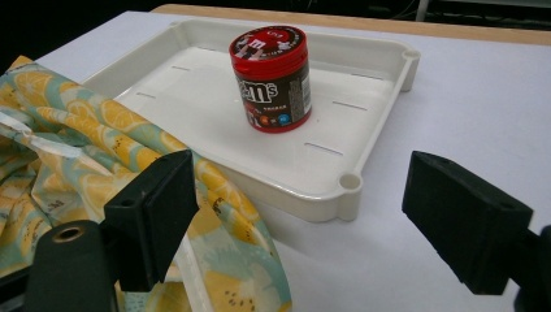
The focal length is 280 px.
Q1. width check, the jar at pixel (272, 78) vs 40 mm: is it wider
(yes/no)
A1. yes

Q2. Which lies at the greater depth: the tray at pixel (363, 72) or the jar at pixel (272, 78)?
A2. the tray

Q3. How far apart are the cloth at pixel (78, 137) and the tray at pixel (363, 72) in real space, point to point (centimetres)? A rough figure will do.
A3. 28 cm

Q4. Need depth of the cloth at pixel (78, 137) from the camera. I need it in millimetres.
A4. 214 mm

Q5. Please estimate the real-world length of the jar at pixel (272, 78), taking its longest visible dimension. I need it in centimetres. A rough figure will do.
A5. 9 cm

